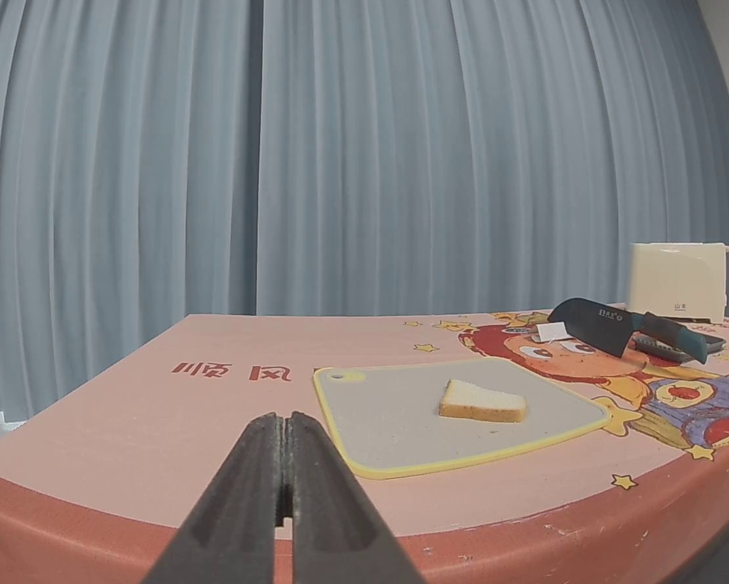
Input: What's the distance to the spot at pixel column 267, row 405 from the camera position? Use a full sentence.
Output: In this image, the depth of the spot at pixel column 267, row 405 is roughly 30.9 centimeters.
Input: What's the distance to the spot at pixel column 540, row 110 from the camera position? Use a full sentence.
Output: In this image, the depth of the spot at pixel column 540, row 110 is roughly 130.2 centimeters.
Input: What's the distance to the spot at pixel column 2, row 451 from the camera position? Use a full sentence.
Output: In this image, the depth of the spot at pixel column 2, row 451 is roughly 14.6 centimeters.
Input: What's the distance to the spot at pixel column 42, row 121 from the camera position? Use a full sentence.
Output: In this image, the depth of the spot at pixel column 42, row 121 is roughly 89.0 centimeters.
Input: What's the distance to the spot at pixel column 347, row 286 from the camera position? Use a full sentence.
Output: In this image, the depth of the spot at pixel column 347, row 286 is roughly 127.1 centimeters.
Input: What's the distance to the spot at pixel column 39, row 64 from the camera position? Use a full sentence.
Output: In this image, the depth of the spot at pixel column 39, row 64 is roughly 83.2 centimeters.
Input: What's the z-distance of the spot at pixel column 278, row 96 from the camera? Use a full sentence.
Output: The spot at pixel column 278, row 96 has a depth from the camera of 106.8 centimeters.
